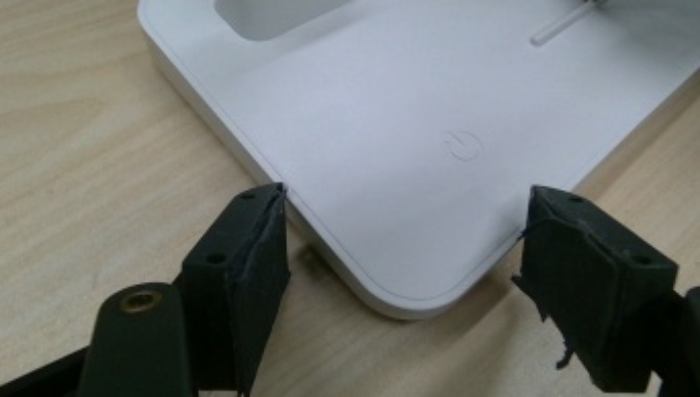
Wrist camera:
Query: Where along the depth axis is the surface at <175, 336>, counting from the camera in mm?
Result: 58
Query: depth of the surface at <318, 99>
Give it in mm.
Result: 104
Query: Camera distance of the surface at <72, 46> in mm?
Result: 139
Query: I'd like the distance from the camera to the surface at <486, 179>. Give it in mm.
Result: 97
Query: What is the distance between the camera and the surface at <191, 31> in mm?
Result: 113
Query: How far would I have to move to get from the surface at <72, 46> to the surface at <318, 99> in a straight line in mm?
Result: 89
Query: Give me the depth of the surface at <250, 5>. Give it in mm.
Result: 105
